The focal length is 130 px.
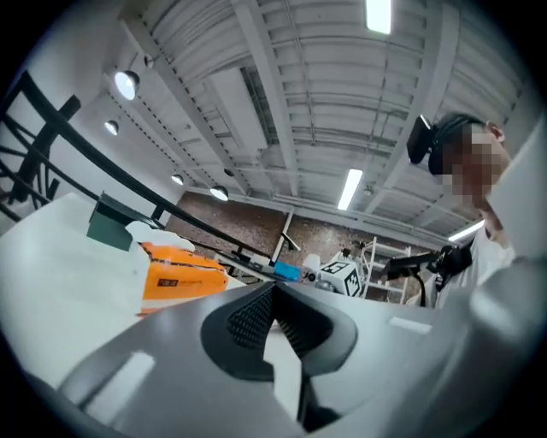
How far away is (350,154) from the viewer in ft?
6.800

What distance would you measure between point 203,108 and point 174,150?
2.231 metres

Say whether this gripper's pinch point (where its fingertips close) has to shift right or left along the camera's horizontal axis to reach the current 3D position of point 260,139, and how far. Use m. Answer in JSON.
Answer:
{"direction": "left", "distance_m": 0.261}

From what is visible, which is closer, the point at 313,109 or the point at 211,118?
the point at 313,109

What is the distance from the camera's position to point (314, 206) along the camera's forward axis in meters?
3.647

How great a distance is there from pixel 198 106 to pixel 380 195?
4353 mm

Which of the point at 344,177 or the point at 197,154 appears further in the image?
the point at 197,154

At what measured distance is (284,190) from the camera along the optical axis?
12.864ft

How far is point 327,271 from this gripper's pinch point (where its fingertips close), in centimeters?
17.1

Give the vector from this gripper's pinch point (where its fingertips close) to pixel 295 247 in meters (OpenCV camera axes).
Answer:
(0.249, 0.303, 1.406)

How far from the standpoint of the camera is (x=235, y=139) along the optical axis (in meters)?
2.370

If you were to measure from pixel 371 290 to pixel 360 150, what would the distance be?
3371 mm

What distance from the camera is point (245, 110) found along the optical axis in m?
1.670

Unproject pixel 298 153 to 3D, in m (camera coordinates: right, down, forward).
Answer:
(0.532, -1.390, 2.578)

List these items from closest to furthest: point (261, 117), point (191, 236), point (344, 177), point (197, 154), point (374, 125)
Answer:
point (374, 125) < point (261, 117) < point (344, 177) < point (197, 154) < point (191, 236)

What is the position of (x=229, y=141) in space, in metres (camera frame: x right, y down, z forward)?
(-1.111, -1.917, 2.860)

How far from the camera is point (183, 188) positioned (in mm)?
5450

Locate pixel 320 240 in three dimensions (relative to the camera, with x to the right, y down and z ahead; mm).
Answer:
(1318, 638, 3468)

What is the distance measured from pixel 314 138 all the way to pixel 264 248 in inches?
121.87

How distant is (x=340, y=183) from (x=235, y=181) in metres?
3.096

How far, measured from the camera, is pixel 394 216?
9.546 feet

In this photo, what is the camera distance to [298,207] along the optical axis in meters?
4.003

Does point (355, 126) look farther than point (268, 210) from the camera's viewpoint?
No

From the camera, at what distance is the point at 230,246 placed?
4.026m

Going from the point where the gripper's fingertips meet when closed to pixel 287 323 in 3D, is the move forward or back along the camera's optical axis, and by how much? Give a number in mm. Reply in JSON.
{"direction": "back", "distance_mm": 25}

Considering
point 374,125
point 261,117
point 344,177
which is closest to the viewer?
point 374,125

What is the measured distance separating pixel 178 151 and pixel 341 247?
5940 millimetres
